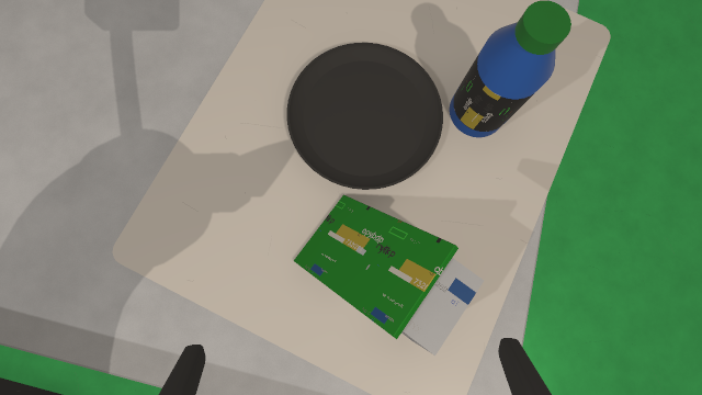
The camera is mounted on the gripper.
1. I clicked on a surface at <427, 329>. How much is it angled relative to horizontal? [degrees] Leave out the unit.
0
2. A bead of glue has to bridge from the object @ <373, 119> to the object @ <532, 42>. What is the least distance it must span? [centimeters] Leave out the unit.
0.9
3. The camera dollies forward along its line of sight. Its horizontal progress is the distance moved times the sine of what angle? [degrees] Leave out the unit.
12
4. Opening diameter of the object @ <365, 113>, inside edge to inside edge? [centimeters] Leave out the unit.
13.5
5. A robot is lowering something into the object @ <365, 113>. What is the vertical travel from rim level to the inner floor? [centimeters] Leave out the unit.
0.8
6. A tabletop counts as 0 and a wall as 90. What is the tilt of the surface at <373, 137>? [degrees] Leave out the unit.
0
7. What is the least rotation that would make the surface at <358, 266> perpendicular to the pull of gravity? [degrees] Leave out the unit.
45
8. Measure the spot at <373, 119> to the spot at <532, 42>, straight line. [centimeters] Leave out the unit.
15.8
